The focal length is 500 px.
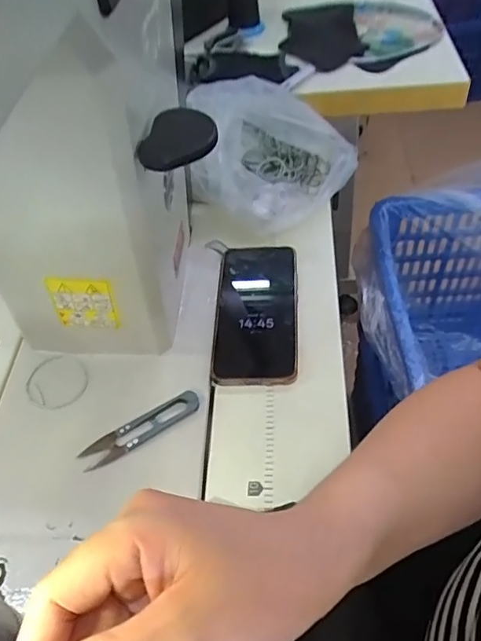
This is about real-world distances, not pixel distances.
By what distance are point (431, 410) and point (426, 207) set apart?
592 millimetres

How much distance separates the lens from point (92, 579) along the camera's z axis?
0.183 m

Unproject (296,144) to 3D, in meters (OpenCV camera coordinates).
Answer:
(0.065, -0.205, 0.583)

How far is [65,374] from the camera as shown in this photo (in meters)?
0.448

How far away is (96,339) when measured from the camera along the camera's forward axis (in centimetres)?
44.3

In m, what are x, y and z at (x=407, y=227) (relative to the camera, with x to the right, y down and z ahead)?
(0.286, -0.160, 0.859)

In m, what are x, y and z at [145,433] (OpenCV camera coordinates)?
(-0.078, 0.092, 0.413)

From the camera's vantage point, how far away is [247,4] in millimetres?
761

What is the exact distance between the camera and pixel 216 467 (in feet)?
1.307

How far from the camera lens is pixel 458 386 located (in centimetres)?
34.1

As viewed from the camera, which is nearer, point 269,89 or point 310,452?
point 310,452

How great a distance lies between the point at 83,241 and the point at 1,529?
217 millimetres

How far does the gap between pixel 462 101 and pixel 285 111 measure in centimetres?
33.4

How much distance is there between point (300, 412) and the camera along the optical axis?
0.419m

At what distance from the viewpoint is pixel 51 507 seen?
1.244 feet

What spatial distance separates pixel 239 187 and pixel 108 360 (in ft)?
0.715

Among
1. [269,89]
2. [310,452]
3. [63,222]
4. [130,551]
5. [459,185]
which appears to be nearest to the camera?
[130,551]

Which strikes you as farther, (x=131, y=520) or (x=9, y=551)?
(x=9, y=551)

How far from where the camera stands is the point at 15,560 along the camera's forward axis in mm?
355

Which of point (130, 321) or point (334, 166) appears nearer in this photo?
point (130, 321)

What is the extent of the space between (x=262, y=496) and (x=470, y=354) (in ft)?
2.446

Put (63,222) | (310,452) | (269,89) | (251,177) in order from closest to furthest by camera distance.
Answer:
(63,222)
(310,452)
(251,177)
(269,89)

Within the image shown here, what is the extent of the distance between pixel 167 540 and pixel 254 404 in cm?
24.9
